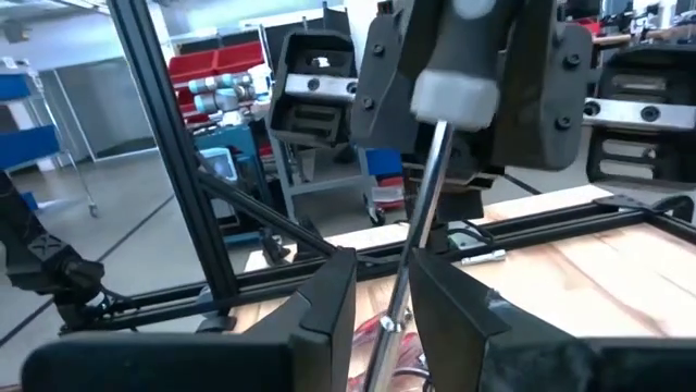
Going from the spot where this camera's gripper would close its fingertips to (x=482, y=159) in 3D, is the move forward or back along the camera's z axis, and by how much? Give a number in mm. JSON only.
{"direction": "forward", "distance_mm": 53}

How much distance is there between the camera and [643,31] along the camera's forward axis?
8.537 feet

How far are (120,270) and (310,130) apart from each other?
295.2 centimetres

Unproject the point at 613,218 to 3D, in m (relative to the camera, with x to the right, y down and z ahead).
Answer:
(0.454, 0.035, 0.598)

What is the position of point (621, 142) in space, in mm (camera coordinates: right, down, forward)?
(115, -24, 148)

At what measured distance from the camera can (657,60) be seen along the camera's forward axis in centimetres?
14.5

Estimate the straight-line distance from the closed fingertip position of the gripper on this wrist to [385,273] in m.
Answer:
0.49

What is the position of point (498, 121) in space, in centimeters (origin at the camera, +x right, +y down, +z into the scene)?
(5.2, -2.7, 12.3)

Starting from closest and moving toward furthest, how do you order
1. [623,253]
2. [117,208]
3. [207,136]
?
[623,253]
[207,136]
[117,208]

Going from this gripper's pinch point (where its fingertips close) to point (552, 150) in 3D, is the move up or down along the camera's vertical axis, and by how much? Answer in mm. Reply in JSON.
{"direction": "up", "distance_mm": 36}

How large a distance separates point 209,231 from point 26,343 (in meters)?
2.22

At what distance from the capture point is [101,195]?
4564mm

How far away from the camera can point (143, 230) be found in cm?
328.2

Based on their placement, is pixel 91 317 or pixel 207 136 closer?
pixel 91 317

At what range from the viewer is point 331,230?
2426 mm

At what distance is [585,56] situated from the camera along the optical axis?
13.0 cm

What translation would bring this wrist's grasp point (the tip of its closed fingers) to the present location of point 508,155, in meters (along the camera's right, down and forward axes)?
(0.049, -0.035, 0.022)

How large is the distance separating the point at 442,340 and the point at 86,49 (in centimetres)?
601.5

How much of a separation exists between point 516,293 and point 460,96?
0.48m

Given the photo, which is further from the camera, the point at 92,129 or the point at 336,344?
the point at 92,129

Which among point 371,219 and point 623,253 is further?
point 371,219

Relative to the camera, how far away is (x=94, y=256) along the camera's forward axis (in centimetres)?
283.1

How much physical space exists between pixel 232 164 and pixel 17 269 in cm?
175.4

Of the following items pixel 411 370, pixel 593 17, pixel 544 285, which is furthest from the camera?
pixel 593 17

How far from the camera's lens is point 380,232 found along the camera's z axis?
0.73 metres

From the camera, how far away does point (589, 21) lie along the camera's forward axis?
341.2 cm

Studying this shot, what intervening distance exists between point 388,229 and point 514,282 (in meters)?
0.28
